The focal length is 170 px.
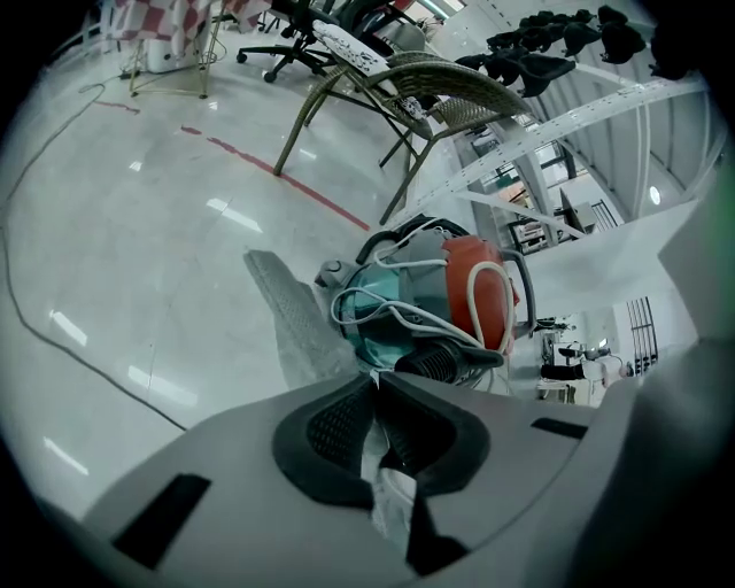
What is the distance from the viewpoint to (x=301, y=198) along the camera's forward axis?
1.682 feet

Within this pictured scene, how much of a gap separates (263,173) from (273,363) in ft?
1.89

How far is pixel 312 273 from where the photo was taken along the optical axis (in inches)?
19.47

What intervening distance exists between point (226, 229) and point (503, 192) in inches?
157.20

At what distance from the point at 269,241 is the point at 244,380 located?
36.9cm

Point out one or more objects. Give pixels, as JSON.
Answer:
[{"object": "white cord", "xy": [391, 302]}, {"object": "wicker chair", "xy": [436, 93]}, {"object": "glossy pale floor", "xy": [139, 231]}, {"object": "thin cable", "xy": [25, 323]}]

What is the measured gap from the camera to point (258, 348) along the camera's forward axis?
376 millimetres

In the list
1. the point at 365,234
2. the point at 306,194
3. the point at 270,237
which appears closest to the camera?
the point at 270,237

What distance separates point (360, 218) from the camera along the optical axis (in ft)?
2.12

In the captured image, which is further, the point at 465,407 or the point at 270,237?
the point at 270,237

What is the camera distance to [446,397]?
7.0 cm

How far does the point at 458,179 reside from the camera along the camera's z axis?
44.2cm

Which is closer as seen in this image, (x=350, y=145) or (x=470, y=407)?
(x=470, y=407)

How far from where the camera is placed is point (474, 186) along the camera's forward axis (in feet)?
3.78

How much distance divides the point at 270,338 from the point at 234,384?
14.5 cm

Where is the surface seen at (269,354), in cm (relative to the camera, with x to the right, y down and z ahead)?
(-25.2, 15.5, 38.6)

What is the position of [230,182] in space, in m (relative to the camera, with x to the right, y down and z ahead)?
(-0.415, -0.330, 0.380)

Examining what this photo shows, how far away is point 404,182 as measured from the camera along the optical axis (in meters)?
0.56
